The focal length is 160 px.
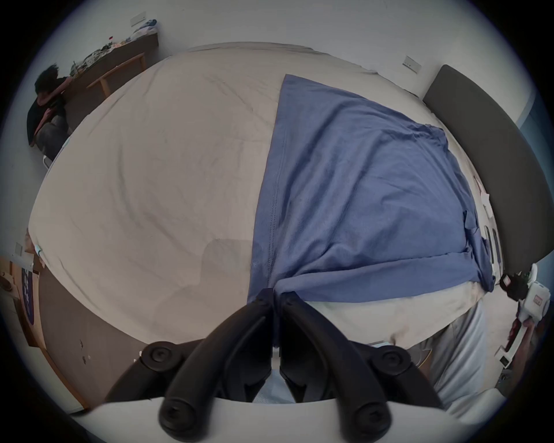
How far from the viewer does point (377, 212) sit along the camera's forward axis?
178 millimetres

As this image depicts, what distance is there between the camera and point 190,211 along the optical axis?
0.157 meters

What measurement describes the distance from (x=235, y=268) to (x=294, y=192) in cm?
10.1

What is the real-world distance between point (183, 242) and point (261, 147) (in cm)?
14.6

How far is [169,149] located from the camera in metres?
0.182

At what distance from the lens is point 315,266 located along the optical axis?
14.9 centimetres

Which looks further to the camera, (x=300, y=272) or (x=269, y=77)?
(x=269, y=77)

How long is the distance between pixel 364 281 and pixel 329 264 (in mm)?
47

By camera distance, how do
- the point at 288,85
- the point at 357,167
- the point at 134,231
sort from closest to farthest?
the point at 134,231 → the point at 357,167 → the point at 288,85

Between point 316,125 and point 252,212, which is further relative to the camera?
point 316,125

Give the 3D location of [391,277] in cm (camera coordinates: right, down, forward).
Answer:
(13.3, 6.4, 15.6)

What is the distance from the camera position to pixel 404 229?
178mm

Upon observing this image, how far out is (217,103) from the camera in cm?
23.2

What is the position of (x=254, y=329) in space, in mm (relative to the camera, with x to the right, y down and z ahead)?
(-11, 52, 69)

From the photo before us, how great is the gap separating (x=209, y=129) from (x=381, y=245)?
276 mm

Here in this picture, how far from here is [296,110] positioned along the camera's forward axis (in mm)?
239

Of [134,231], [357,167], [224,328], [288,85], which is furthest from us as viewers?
[288,85]

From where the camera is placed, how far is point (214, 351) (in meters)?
0.047

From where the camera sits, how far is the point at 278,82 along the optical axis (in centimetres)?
29.6

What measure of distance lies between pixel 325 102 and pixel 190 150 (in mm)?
274

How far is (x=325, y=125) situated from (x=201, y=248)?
0.828 feet

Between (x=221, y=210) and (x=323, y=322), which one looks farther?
(x=221, y=210)

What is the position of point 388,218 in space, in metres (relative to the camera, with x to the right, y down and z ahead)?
(0.139, -0.005, 0.176)
